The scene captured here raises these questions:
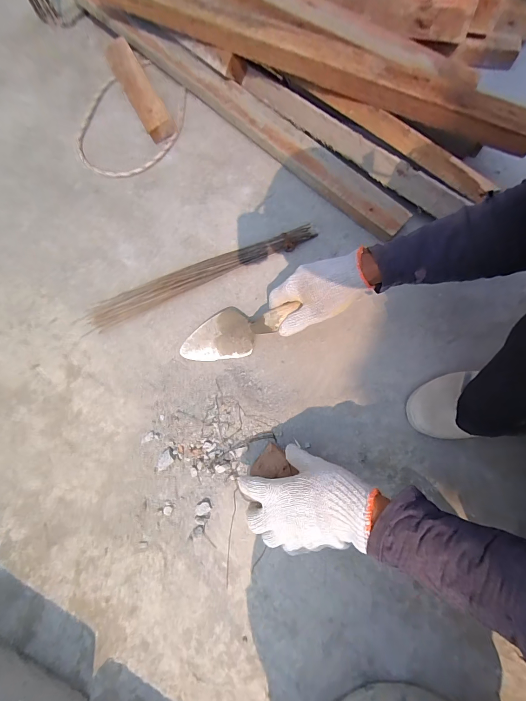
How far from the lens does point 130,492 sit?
1.587ft

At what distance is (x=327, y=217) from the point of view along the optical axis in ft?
2.01

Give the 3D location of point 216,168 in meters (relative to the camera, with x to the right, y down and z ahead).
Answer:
(-0.095, -0.369, 0.657)

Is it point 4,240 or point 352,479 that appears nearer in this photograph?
point 352,479

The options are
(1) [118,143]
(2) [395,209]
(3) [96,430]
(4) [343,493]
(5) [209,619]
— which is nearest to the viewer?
(4) [343,493]

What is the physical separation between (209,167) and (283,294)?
38.9cm

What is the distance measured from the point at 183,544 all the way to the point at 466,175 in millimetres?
714

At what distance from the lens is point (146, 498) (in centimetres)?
48.1

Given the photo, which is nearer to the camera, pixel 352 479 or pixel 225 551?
pixel 352 479

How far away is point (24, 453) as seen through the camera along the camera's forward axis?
0.50 m

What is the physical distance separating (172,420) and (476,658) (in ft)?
1.68

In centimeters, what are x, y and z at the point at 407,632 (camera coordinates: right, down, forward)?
(18.8, 36.9, 42.4)

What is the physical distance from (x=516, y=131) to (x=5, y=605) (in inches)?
39.52

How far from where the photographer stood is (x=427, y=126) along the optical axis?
1.777 ft

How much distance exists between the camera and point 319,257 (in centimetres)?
60.5

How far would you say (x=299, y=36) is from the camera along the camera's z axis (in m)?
0.56

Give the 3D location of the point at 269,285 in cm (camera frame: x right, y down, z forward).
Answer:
(1.2, -11.5, 57.5)

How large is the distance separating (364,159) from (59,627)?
86.7 cm

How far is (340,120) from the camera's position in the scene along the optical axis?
0.60 metres

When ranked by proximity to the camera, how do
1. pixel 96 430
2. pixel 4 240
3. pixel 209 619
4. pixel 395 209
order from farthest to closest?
1. pixel 4 240
2. pixel 395 209
3. pixel 96 430
4. pixel 209 619

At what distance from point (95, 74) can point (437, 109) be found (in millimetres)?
755

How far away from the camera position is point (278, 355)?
21.28 inches

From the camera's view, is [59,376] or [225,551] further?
[59,376]
